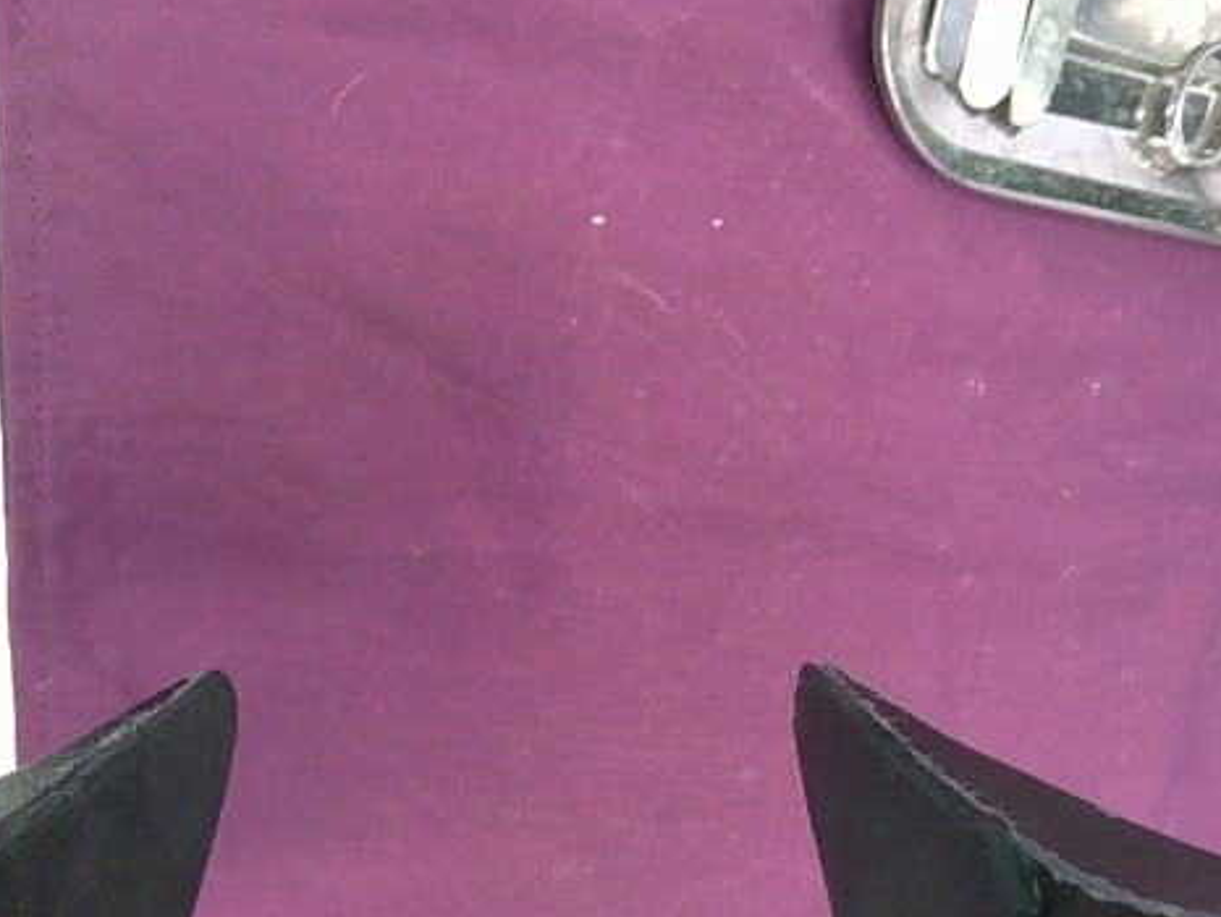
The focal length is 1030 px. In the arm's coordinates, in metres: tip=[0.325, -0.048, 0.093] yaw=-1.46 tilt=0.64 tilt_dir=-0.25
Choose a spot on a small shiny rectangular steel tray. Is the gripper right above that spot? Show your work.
Small shiny rectangular steel tray: pixel (1159, 51)
Where the gripper would land: (436, 538)
Error right in the image ~ 0.172 m
Error up in the image ~ 0.108 m
Image right, in the arm's axes = (cos(yaw), sin(yaw)) = (cos(-1.46), sin(-1.46)) = (0.111, -0.994)
Image up, in the arm's axes = (-sin(yaw), cos(yaw)) = (0.994, 0.111)
Move = error right * image right + error up * image up = 0.172 * (0.111, -0.994) + 0.108 * (0.994, 0.111) = (0.126, -0.159) m
New position = tip + move = (0.325, -0.048) + (0.126, -0.159) = (0.451, -0.207) m
Length of the move = sqrt(0.126**2 + (-0.159)**2) = 0.203 m
Lined up (within 0.02 m)? 0.203 >= 0.02, so no
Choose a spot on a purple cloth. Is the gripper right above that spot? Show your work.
Purple cloth: pixel (517, 370)
Where the gripper would land: (436, 538)
Error right in the image ~ 0.018 m
Error up in the image ~ 0.036 m
Image right, in the arm's axes = (cos(yaw), sin(yaw)) = (cos(-1.46), sin(-1.46)) = (0.111, -0.994)
Image up, in the arm's axes = (-sin(yaw), cos(yaw)) = (0.994, 0.111)
Move = error right * image right + error up * image up = 0.018 * (0.111, -0.994) + 0.036 * (0.994, 0.111) = (0.038, -0.014) m
New position = tip + move = (0.325, -0.048) + (0.038, -0.014) = (0.363, -0.062) m
Length of the move = sqrt(0.038**2 + (-0.014)**2) = 0.040 m
Lined up (within 0.02 m)? 0.040 >= 0.02, so no
